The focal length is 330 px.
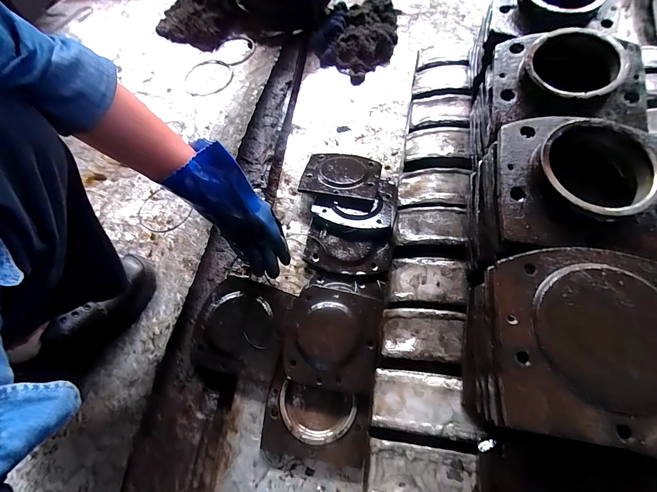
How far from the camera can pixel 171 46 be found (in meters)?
1.068

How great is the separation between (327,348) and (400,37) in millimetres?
972

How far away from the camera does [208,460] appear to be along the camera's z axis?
497mm

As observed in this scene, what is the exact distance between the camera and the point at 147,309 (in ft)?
1.884

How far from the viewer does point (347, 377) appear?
1.649 ft

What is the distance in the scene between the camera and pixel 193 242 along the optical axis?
627mm

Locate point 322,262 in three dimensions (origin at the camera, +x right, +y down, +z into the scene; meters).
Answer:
(-0.010, 0.031, 0.611)

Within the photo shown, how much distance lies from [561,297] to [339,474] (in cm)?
40.1

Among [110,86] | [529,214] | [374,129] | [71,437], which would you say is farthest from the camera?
[374,129]

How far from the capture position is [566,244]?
0.292 metres

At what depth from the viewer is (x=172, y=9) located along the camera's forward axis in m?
1.105

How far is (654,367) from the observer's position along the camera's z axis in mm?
246

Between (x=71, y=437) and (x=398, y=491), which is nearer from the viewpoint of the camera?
(x=398, y=491)

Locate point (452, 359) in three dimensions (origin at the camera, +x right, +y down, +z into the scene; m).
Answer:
(0.140, 0.129, 0.375)

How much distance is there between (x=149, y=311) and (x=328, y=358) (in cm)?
32.1

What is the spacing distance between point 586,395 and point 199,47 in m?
1.233

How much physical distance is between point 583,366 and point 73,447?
655 millimetres

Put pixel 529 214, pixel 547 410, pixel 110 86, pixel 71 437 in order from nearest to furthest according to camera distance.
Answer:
pixel 547 410
pixel 529 214
pixel 110 86
pixel 71 437

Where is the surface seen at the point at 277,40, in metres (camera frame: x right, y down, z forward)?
(-0.154, -0.616, 0.995)

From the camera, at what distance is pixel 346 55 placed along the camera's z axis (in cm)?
94.6

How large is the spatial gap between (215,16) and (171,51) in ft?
0.593

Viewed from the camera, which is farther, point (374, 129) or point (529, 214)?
point (374, 129)
